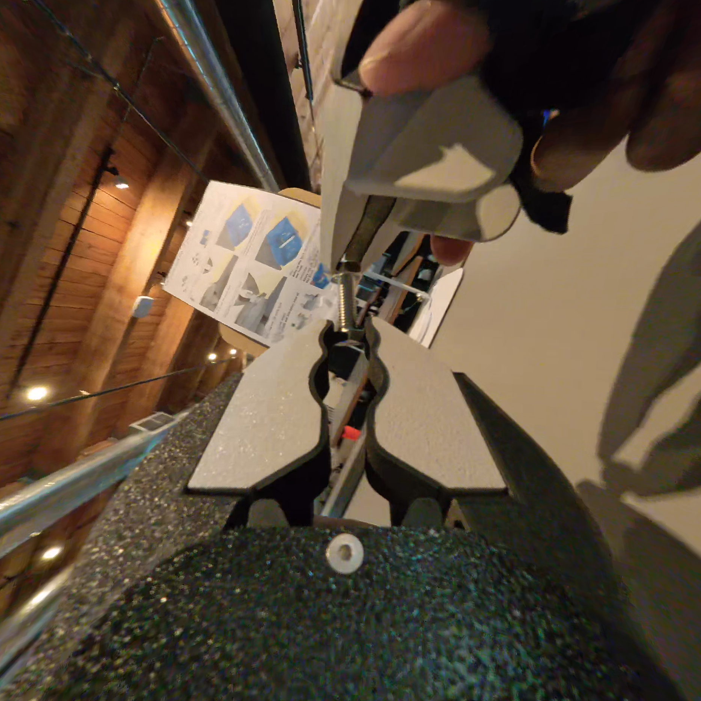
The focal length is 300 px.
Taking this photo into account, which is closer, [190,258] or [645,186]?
[645,186]

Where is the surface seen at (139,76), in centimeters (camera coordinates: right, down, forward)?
(-180.2, -234.0, 256.3)

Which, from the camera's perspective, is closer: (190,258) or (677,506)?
(677,506)

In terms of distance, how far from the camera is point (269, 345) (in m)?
0.590

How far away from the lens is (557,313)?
20.9 centimetres

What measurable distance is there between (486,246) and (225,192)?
0.572 metres

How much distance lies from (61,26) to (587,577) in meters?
2.763

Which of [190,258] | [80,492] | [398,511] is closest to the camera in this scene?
[398,511]

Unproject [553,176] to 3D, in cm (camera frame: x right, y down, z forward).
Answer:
(7.2, -6.2, 10.7)

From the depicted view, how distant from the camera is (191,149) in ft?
10.523

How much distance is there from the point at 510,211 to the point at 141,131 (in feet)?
13.153

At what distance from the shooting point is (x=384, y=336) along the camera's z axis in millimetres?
115

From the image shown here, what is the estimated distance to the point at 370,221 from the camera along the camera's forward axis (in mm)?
129

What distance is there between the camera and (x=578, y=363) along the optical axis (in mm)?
174

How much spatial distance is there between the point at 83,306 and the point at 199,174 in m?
1.805

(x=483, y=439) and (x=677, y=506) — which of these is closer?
(x=483, y=439)

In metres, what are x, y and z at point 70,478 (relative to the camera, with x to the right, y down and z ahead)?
(-2.670, 1.217, 2.891)

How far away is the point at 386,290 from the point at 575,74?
4.078 m

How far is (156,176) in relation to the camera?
125.78 inches

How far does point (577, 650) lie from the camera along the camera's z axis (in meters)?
0.041

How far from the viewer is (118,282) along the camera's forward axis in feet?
10.682

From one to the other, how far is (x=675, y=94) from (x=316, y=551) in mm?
133

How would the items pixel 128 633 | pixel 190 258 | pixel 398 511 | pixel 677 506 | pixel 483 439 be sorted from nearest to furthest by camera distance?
pixel 128 633 → pixel 483 439 → pixel 677 506 → pixel 398 511 → pixel 190 258
